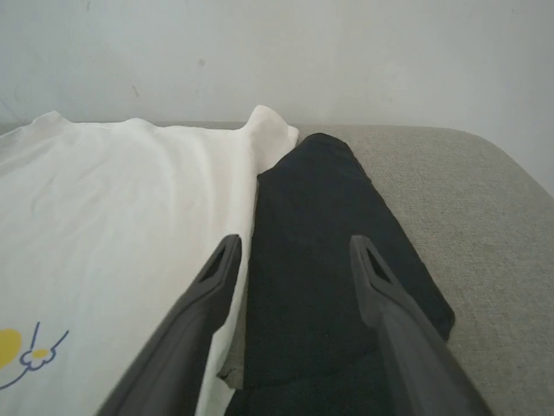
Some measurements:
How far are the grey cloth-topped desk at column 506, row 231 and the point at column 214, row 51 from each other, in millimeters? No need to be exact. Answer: The estimated distance from the point at column 214, row 51 to the grey cloth-topped desk at column 506, row 231 is 456 mm.
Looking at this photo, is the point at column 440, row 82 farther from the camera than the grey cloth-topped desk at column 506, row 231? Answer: yes
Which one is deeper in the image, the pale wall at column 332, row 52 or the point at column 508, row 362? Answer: Between the pale wall at column 332, row 52 and the point at column 508, row 362, the one that lies farther from the camera is the pale wall at column 332, row 52.
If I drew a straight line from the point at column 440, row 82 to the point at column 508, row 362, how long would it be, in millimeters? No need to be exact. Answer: The Euclidean distance from the point at column 440, row 82 to the point at column 508, row 362 measures 445 mm.
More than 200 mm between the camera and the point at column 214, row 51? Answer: yes
